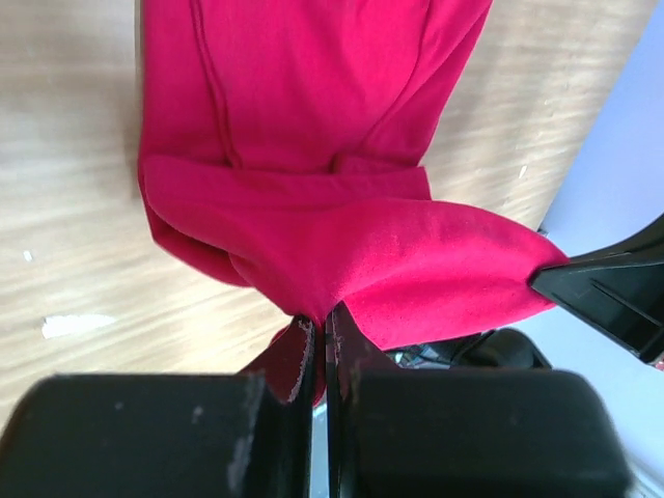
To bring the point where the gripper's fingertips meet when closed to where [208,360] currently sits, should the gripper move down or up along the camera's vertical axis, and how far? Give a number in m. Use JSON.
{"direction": "down", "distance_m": 0.069}

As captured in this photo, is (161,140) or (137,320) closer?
(161,140)

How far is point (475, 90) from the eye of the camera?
13.77 inches

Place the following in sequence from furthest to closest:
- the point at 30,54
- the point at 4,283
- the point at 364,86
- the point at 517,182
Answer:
the point at 517,182 → the point at 364,86 → the point at 4,283 → the point at 30,54

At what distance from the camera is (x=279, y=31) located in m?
0.203

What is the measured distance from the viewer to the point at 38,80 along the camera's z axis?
0.524 feet

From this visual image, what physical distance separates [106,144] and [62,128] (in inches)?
0.73

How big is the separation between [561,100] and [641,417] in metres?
0.563

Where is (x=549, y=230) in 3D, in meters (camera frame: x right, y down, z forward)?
(0.381, -0.036, 0.713)

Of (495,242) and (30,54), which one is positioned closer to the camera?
(30,54)

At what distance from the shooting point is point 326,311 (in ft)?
0.410

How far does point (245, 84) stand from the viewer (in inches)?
8.15

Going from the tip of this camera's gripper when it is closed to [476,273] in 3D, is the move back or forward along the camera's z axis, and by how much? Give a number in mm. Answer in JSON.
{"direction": "forward", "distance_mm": 76}

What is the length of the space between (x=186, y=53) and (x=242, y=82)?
0.030m

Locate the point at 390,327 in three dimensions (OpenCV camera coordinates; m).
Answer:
(0.027, 0.035, 0.190)

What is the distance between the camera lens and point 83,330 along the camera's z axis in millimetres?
235

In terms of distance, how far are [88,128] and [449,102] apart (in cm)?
26.7

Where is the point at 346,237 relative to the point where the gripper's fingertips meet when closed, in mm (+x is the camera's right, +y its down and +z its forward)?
(8, -24, 10)

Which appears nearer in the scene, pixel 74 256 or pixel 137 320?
pixel 74 256

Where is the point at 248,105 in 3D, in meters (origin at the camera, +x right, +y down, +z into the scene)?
(-0.045, -0.077, 0.215)

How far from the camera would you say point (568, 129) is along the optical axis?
1.724 feet

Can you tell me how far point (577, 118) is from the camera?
526mm

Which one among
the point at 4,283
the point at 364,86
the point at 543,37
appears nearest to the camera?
the point at 4,283

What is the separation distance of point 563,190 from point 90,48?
69.5cm

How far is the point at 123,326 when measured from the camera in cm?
25.2

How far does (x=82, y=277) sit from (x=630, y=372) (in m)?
0.794

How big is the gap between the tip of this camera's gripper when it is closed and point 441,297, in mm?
85
